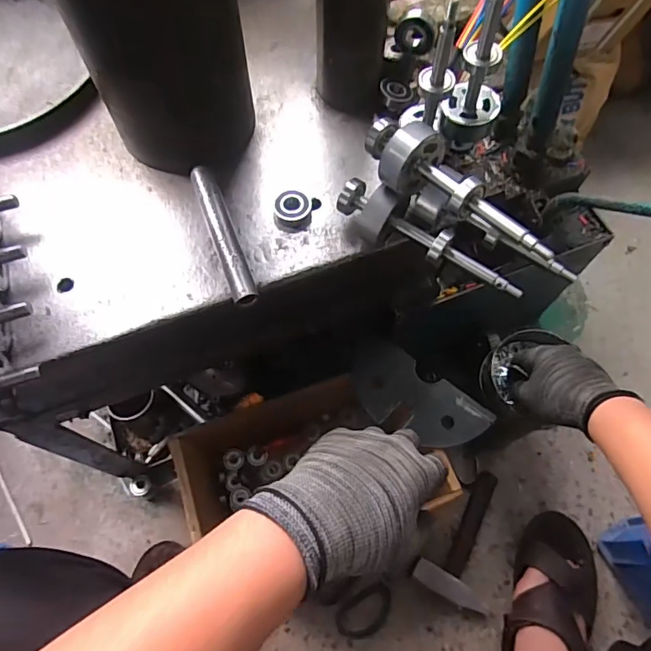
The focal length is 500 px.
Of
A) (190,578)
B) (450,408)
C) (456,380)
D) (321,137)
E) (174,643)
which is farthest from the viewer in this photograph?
(456,380)

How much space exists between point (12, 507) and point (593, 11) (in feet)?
3.903

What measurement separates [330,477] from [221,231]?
8.88 inches

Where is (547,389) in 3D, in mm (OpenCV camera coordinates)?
(246, 71, 548)

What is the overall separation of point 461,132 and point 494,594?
63.3 cm

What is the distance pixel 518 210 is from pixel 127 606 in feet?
1.772

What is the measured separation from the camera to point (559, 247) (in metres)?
0.653

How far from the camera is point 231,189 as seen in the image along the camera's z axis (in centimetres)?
46.0

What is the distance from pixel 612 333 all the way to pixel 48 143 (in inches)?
35.48

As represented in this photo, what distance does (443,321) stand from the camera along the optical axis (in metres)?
0.812

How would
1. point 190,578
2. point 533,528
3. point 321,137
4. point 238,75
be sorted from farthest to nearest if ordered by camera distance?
point 533,528, point 321,137, point 238,75, point 190,578

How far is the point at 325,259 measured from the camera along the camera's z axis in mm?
431

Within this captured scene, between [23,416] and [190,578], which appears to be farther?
[23,416]

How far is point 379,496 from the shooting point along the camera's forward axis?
0.318 meters

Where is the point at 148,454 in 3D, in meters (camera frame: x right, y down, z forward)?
(-0.275, 0.200, 0.770)

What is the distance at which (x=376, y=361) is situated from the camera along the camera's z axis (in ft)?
2.079

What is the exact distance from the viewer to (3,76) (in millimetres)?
494

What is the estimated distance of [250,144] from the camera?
1.586ft

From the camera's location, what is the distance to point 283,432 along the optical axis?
77.5 cm

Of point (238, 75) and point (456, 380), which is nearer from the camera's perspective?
point (238, 75)

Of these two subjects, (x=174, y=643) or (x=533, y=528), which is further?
(x=533, y=528)

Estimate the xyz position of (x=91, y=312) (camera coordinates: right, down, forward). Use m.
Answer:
(-0.193, -0.011, 0.408)

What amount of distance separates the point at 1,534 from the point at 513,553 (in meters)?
0.770
